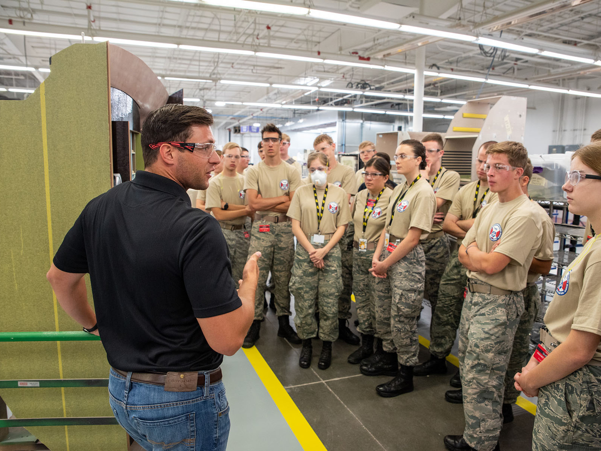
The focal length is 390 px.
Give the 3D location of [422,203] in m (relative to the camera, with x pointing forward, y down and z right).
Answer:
(2.88, -0.16, 0.90)

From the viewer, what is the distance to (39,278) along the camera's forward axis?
1.98 m

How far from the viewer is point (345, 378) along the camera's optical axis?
330 centimetres

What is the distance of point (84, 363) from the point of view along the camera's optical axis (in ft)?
6.74

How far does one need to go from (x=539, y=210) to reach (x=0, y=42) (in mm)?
13084

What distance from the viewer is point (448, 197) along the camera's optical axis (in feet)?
12.3

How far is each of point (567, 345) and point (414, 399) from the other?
5.89ft

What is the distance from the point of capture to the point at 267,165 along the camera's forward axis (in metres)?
4.06

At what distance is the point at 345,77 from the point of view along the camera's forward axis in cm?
1483

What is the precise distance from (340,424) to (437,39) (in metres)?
7.34

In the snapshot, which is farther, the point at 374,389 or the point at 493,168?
the point at 374,389

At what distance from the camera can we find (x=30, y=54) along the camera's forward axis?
12.0 metres

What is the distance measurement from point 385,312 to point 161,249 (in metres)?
2.49

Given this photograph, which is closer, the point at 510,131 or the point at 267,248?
the point at 267,248

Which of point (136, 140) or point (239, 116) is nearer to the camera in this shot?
point (136, 140)

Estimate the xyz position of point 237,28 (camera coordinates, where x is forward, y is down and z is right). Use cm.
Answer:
(1057, -525, -167)

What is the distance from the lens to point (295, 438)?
2544mm

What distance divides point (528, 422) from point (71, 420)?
2.85 m

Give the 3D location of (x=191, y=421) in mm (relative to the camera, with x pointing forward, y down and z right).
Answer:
(1286, 635, -353)

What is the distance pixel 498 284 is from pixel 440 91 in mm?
17078

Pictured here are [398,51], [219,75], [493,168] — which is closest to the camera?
[493,168]

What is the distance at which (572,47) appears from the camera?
9.11 meters

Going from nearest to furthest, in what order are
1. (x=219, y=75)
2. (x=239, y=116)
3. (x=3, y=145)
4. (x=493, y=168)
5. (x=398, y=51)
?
1. (x=3, y=145)
2. (x=493, y=168)
3. (x=398, y=51)
4. (x=219, y=75)
5. (x=239, y=116)
